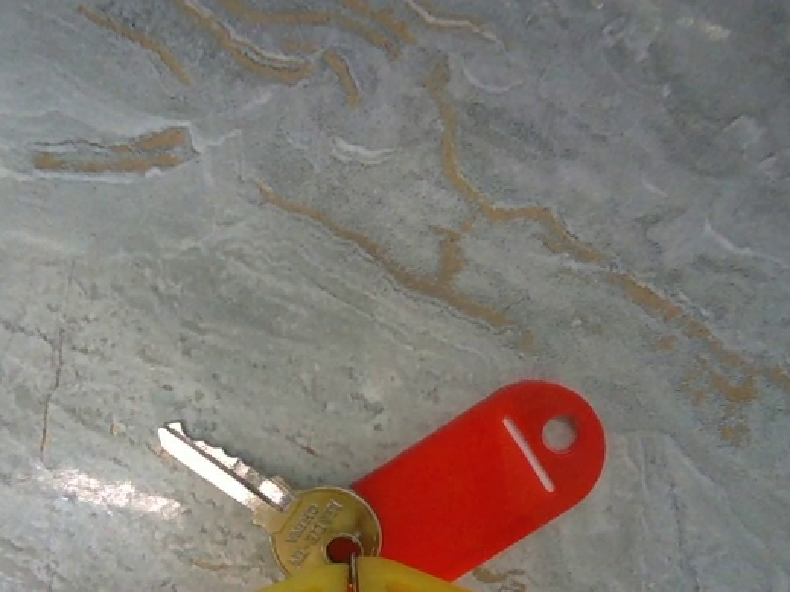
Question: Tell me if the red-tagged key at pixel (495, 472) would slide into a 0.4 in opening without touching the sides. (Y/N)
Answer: N

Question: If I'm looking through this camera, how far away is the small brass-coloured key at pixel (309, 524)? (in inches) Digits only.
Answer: 3.8

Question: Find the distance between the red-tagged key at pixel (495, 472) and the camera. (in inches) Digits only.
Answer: 3.7

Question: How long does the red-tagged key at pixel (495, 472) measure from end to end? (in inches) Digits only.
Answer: 1.6

